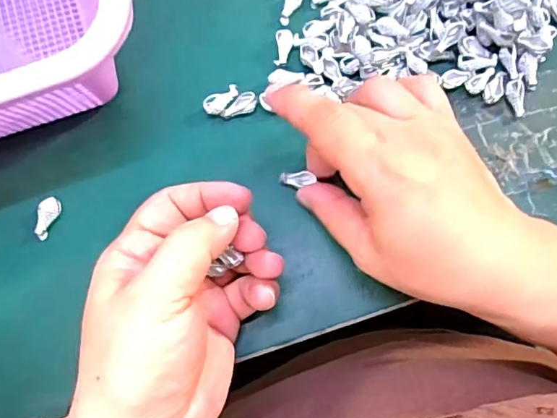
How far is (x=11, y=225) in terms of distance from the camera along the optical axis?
0.284 metres

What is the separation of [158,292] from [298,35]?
0.592 feet

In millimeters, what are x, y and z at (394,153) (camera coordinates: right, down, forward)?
(47, -22, 204)

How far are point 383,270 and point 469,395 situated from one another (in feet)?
0.280

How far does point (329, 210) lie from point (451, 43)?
0.126 meters

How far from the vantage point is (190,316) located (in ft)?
0.637

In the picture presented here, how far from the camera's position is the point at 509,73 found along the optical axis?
0.942 ft

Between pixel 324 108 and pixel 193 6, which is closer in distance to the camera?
pixel 324 108

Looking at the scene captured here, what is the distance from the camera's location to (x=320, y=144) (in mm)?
216

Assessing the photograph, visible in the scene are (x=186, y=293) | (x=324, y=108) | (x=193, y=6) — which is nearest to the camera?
(x=186, y=293)

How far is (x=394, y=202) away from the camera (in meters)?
0.203

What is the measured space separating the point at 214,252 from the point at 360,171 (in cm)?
6.8

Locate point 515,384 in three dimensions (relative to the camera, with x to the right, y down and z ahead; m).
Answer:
(0.123, 0.091, 0.258)

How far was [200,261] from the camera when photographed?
0.202 m

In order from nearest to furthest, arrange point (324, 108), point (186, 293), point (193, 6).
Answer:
point (186, 293)
point (324, 108)
point (193, 6)

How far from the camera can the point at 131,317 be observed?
0.623 ft

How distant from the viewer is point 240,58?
301mm

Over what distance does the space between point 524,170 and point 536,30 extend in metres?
0.084

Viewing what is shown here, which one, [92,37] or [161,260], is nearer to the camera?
[161,260]

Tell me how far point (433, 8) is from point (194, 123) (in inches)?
5.99

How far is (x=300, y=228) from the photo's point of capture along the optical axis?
273mm

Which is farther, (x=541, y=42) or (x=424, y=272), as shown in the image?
(x=541, y=42)

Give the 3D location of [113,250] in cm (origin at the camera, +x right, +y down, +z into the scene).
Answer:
(-7.1, 1.8, 22.1)
